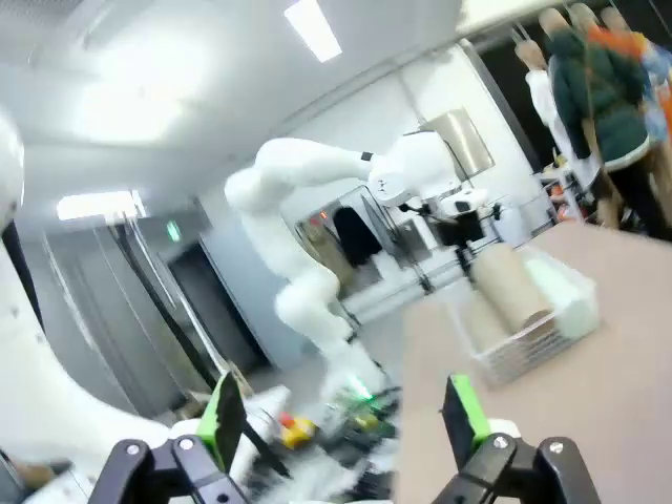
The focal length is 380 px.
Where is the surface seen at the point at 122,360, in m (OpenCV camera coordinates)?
(-1.684, 0.739, 2.591)

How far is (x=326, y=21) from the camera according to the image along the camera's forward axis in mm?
2381

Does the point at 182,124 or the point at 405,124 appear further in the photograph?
the point at 405,124

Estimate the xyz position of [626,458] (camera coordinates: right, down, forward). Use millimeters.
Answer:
(272, 181, 250)

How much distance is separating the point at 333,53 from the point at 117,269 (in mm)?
2701

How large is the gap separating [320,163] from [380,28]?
8.965 feet

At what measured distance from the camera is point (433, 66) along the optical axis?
3.829 m

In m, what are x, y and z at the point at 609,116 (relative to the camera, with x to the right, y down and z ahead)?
(1.349, -0.745, 1.441)

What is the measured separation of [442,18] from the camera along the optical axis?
9.922ft

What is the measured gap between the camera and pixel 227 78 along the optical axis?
2.518 m

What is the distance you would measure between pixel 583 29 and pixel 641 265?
1865mm

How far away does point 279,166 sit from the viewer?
847 millimetres

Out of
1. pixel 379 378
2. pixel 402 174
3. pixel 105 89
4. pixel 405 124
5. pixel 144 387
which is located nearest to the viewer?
pixel 402 174

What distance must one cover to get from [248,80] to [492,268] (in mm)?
2768

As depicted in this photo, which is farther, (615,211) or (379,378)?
(615,211)

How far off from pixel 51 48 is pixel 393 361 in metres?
3.167

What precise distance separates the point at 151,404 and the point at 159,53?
8.285 ft

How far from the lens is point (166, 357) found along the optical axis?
3.182 meters

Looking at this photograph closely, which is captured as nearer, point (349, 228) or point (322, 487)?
point (322, 487)

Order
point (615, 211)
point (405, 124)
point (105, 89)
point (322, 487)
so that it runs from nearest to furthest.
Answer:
point (322, 487) → point (105, 89) → point (615, 211) → point (405, 124)

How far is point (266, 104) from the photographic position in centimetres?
331.6

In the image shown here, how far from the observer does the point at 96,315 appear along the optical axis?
8.322ft

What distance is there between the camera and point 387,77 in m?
3.944
